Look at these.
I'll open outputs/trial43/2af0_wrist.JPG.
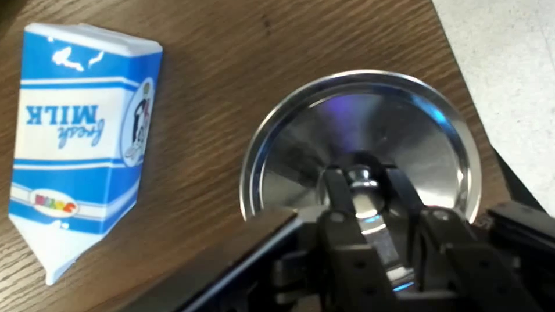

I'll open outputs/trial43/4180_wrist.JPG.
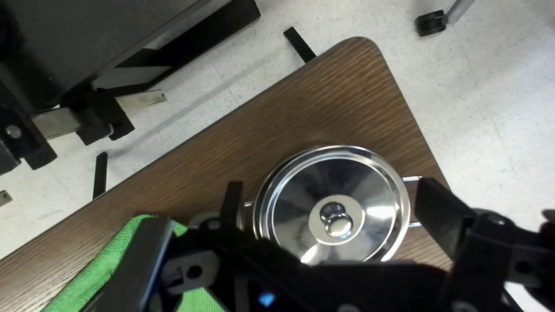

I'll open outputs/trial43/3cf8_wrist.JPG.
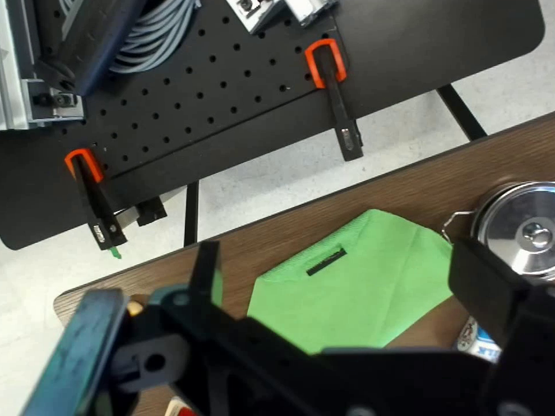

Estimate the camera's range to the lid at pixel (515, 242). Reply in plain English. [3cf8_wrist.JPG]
In camera coordinates, the lid at pixel (515, 242) has a depth of 40.5 cm.
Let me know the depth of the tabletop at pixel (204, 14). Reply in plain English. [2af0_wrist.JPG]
The tabletop at pixel (204, 14) is at a depth of 19.0 cm.
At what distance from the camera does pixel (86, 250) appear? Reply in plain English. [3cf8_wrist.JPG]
Pixel (86, 250) appears at a camera distance of 142.6 cm.
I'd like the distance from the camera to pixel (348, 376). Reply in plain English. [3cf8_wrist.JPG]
The z-distance from the camera to pixel (348, 376) is 8.4 cm.
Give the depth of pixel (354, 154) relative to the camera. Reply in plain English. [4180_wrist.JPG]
Pixel (354, 154) sits 20.4 cm from the camera.
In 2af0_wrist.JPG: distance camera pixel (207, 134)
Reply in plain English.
From the lens, pixel (207, 134) is about 20.4 cm away.
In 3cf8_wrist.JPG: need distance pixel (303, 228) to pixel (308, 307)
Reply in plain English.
The actual distance between pixel (303, 228) and pixel (308, 307) is close to 9.4 cm.
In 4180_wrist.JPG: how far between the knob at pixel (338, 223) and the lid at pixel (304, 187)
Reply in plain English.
The distance separating the knob at pixel (338, 223) and the lid at pixel (304, 187) is roughly 3.3 cm.
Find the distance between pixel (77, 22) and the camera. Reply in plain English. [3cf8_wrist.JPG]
Looking through the camera, pixel (77, 22) is about 36.6 cm away.
